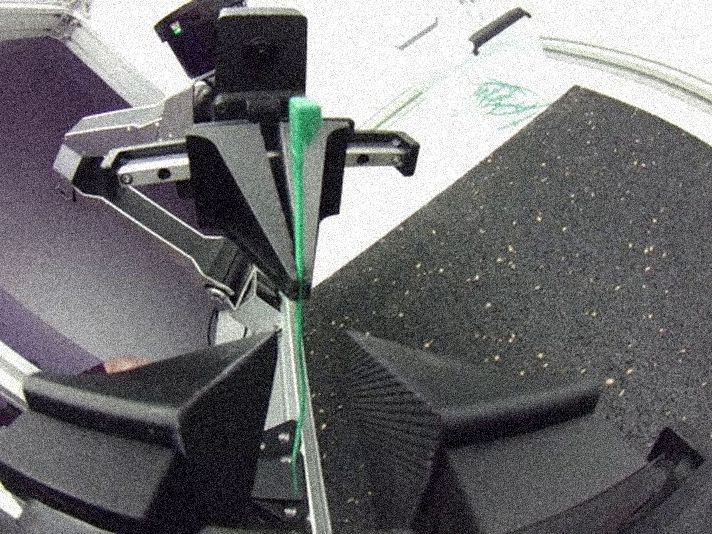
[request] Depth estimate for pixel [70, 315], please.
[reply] 39.2 inches
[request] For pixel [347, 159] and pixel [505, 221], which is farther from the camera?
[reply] Pixel [505, 221]
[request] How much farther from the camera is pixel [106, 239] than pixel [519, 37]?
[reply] 36.9 inches
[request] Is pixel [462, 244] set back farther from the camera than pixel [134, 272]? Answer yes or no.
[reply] No
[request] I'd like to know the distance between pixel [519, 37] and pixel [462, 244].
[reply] 13.1 inches
